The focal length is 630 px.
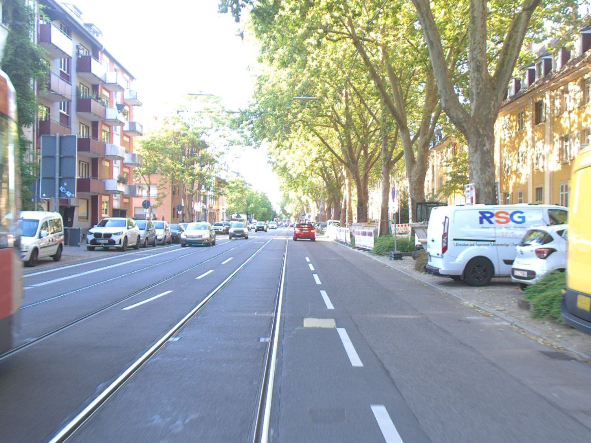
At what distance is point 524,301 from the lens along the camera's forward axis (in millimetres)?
11497

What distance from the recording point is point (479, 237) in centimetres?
1573

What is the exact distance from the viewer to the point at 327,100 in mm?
49459

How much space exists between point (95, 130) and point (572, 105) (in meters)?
34.8

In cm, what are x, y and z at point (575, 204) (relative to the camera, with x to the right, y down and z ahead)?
(351, -21, 790)

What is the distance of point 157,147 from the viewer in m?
70.7

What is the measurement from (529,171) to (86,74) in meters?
33.1

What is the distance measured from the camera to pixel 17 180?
23.2ft

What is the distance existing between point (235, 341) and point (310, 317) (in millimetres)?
2339

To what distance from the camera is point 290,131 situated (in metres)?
50.0

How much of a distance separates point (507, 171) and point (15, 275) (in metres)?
48.2

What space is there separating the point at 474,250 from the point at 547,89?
3063 cm

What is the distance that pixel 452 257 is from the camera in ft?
51.6

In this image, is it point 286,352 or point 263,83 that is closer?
point 286,352

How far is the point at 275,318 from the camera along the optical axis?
9920mm

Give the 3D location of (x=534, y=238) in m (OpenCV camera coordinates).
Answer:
(5.25, 0.35, 13.87)

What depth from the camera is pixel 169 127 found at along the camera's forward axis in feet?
240

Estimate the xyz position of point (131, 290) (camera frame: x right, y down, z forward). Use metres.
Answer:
(-3.51, 1.42, 13.68)

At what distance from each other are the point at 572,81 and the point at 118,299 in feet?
115

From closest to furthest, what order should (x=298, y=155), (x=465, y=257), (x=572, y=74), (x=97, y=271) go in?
(x=465, y=257) < (x=97, y=271) < (x=572, y=74) < (x=298, y=155)

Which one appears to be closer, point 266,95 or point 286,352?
point 286,352

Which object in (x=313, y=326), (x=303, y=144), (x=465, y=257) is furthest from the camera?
(x=303, y=144)
